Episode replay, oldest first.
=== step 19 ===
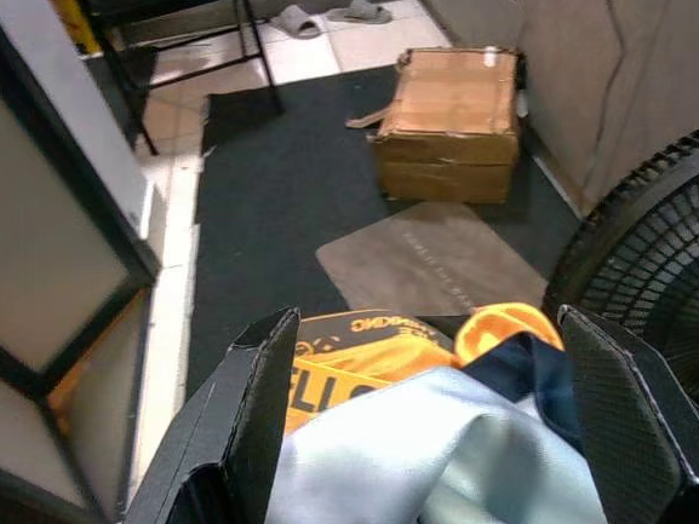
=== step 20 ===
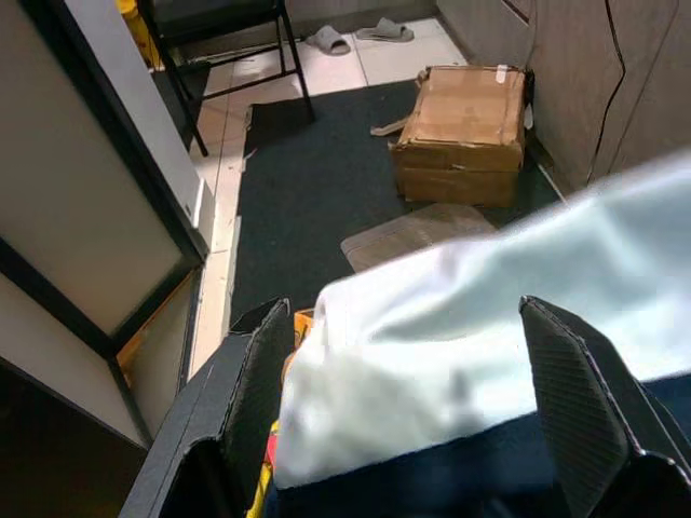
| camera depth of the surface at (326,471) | 15.9 cm |
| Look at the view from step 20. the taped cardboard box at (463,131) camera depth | 97.9 cm |
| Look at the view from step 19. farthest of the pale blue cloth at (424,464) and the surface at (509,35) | the surface at (509,35) |
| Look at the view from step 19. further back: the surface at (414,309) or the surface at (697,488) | the surface at (414,309) |
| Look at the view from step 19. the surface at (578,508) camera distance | 13.3 cm |
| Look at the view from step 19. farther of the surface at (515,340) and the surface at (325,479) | the surface at (515,340) |
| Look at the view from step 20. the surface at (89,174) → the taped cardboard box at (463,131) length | 76.6 cm |
